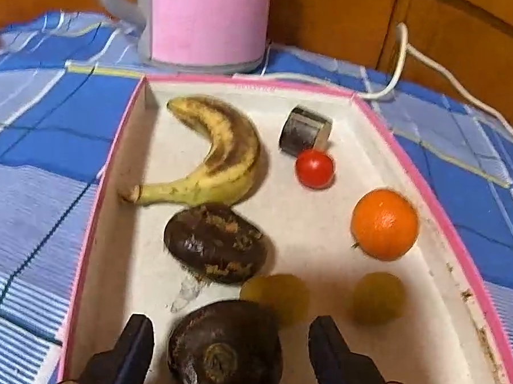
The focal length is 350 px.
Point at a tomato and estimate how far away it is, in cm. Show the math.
Position in the image: (313, 168)
Edges: (313, 190), (316, 149)
Size in the image = √((316 - 313)² + (190 - 149)²) = 41 px
True size ≈ 2.6 cm
Depth = focal length × true size / size in the image = 350 × 2.6 / 41 = 22.2 cm
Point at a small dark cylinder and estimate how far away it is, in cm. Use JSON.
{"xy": [305, 130], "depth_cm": 22.2}
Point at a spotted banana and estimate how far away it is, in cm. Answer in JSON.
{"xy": [215, 155], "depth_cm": 20.4}
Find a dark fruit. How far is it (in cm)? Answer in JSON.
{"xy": [225, 359], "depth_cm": 11.5}
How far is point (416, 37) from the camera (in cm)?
41.5
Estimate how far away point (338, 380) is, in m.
0.085
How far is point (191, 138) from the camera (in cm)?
25.0
